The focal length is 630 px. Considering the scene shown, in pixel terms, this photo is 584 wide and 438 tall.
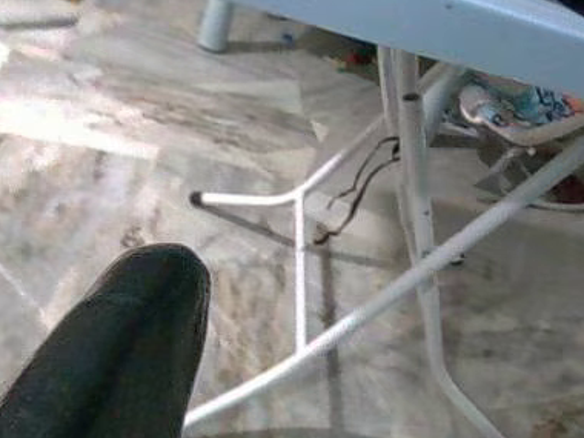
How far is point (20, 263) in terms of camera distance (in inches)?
41.91

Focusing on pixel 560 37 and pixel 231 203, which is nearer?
pixel 560 37

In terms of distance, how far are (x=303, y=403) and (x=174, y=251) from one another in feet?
3.050

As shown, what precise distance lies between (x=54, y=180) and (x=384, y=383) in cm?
72.0

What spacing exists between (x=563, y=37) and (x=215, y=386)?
2.499 feet

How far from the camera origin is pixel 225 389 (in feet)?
3.189

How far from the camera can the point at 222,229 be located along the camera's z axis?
4.078ft

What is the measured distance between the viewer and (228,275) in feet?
3.790

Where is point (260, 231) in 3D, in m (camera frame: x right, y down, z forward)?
(-0.061, 0.026, 1.267)

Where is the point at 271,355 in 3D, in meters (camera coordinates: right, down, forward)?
(-0.034, 0.229, 1.042)

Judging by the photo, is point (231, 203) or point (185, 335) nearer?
point (185, 335)

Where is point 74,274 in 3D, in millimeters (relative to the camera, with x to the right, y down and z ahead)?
(-355, 93, 1072)

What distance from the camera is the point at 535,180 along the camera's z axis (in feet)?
2.277

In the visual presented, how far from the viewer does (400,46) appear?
382mm

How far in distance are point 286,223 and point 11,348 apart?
22.05 inches

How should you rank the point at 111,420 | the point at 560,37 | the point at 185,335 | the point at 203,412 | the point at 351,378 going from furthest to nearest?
the point at 351,378
the point at 203,412
the point at 560,37
the point at 185,335
the point at 111,420

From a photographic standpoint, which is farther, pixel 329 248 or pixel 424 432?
pixel 329 248

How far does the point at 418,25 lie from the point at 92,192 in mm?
971

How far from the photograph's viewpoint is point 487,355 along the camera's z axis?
1.150 meters

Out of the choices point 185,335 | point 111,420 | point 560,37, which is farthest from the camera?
point 560,37

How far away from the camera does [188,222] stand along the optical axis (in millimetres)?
1235

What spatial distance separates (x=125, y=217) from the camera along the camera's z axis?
3.951 feet

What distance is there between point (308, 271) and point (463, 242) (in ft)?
1.641
